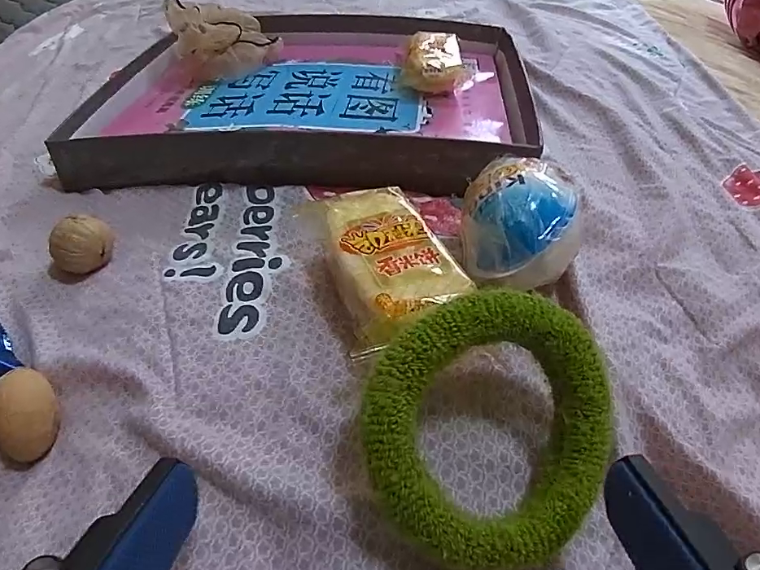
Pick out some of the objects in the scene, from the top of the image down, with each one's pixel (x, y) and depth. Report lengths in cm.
yellow snack packet: [433, 63], 31.7 cm
blue wrapped ball: [521, 228], 16.9 cm
brown egg: [79, 244], 19.4 cm
yellow snack packet: [387, 266], 17.0 cm

